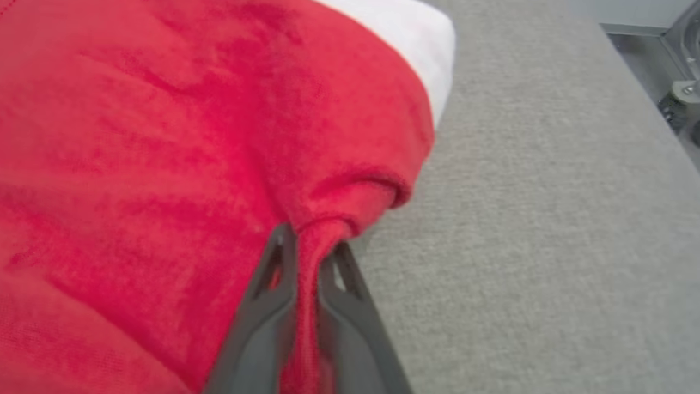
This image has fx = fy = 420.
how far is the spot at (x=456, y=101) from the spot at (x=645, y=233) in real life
8.3cm.
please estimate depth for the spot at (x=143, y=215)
11.4cm.
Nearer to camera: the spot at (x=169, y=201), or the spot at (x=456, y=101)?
The spot at (x=169, y=201).
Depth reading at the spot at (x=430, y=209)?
14.6cm.
